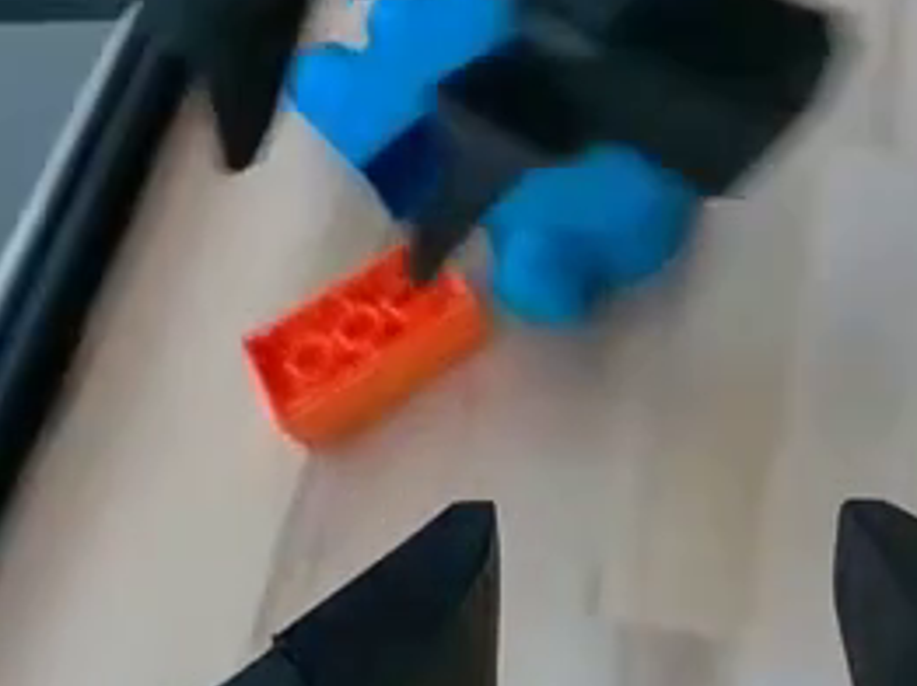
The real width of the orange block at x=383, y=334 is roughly 3.8 cm.
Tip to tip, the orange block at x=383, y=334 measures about 6.4 cm.
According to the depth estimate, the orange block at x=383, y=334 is 31.7 cm from the camera.
